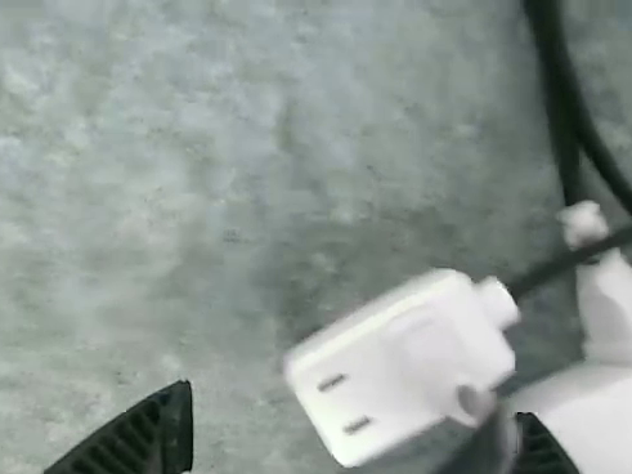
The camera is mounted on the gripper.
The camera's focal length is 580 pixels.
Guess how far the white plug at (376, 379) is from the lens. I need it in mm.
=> 139mm.
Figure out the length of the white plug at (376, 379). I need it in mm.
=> 58mm.
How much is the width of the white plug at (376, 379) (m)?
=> 0.032m.
